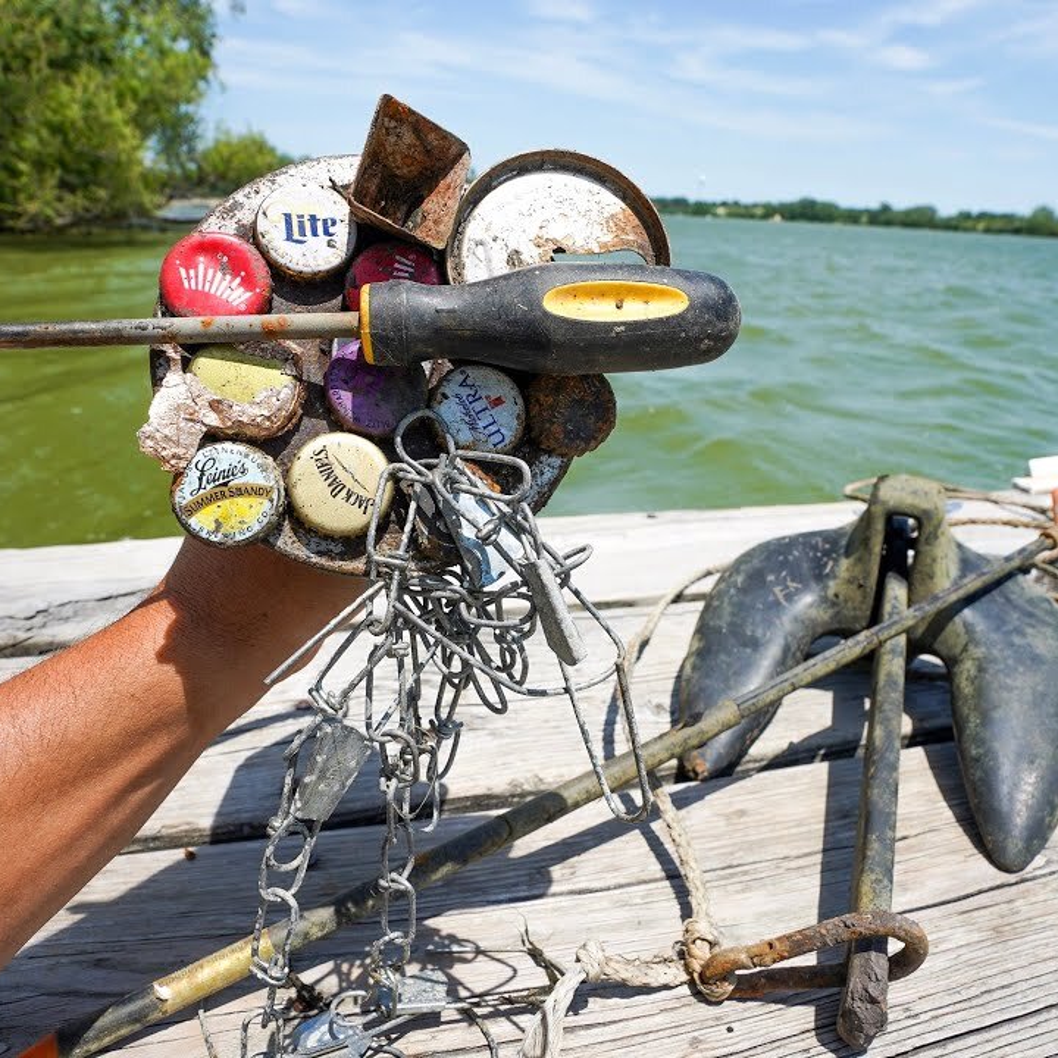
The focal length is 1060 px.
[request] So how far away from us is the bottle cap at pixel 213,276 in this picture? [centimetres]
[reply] 30cm.
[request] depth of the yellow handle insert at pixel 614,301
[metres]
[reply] 0.29m.
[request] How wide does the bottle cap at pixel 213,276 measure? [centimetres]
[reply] 3cm.
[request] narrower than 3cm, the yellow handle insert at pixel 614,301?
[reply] Yes.
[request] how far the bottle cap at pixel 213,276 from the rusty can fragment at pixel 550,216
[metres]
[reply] 0.10m.
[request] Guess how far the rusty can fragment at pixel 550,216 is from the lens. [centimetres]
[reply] 31cm.
